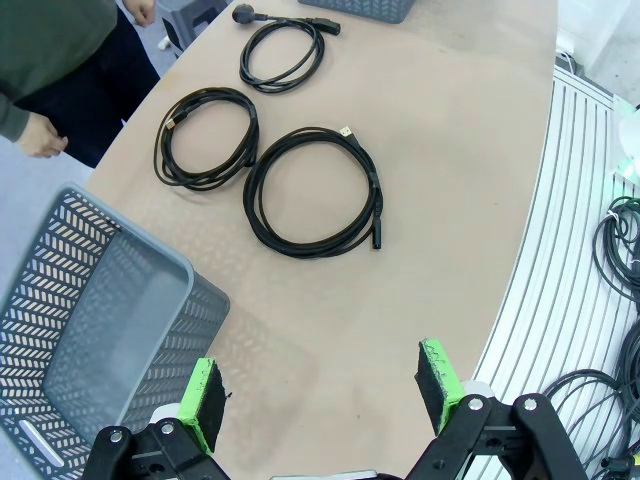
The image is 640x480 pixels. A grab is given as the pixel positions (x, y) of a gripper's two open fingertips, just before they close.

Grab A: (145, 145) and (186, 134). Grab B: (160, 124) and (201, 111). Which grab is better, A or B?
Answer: A

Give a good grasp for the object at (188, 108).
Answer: [[151, 177], [181, 156]]

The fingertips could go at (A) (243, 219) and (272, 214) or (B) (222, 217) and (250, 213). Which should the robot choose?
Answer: A

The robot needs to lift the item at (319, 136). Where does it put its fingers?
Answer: [[238, 207], [270, 199]]

